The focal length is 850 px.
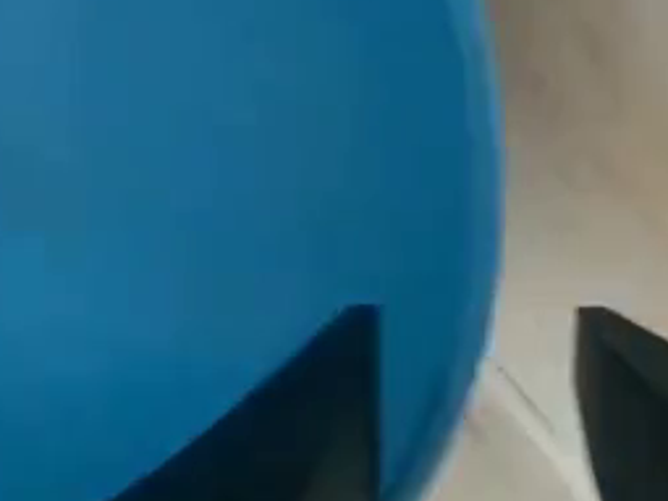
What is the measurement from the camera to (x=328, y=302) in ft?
0.50

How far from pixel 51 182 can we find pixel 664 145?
115mm

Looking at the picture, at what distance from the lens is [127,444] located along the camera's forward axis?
16.0 cm

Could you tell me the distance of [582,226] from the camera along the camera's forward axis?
0.15 meters

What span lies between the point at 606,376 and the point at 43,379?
109mm

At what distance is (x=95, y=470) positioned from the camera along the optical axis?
0.516 feet

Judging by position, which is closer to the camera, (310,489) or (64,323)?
(310,489)

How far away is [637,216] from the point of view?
0.14 m

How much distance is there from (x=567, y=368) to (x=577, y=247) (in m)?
0.02

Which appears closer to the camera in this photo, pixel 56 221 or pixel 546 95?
pixel 546 95

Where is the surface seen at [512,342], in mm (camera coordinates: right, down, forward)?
(34, 17, 160)

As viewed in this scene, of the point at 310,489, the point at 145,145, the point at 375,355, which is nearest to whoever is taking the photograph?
the point at 310,489

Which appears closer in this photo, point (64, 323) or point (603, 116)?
point (603, 116)

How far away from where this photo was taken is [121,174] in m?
0.17

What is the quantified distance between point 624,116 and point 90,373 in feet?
0.35

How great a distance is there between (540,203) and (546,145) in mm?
11

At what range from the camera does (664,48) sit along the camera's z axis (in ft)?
0.45

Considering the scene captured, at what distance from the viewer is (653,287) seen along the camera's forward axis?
0.481 feet

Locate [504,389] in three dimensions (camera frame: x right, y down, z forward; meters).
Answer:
(0.033, 0.026, 0.163)

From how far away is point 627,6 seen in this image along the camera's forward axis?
0.14 meters

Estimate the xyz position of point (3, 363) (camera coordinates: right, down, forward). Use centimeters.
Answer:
(-6.0, 2.0, 16.4)

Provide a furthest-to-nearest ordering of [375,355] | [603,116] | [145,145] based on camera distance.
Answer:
[145,145]
[603,116]
[375,355]

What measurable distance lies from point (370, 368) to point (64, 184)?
0.327 feet
